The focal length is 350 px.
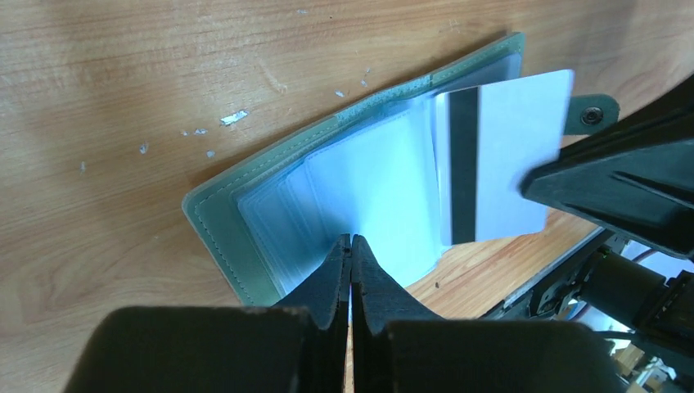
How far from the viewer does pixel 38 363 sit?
0.105 meters

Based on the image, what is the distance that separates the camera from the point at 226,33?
0.318 ft

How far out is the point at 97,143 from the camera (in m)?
0.090

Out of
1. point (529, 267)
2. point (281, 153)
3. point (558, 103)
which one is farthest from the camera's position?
point (529, 267)

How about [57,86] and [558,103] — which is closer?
[57,86]

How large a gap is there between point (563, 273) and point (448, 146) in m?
0.274

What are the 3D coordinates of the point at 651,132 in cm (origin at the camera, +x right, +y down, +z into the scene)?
(12.4, -2.8, 14.6)

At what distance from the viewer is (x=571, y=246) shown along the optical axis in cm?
35.4

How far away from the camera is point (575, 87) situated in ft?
0.730

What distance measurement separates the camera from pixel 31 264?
9.3 centimetres

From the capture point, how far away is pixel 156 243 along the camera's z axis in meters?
0.110

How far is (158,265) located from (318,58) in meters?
0.085

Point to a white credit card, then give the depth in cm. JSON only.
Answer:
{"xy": [511, 139], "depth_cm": 15.0}

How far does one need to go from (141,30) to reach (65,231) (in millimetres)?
57

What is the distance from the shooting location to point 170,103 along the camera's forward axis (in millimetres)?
96

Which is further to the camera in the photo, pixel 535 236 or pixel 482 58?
pixel 535 236

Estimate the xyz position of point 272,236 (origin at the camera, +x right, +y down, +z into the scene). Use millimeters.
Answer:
(-29, 13, 128)
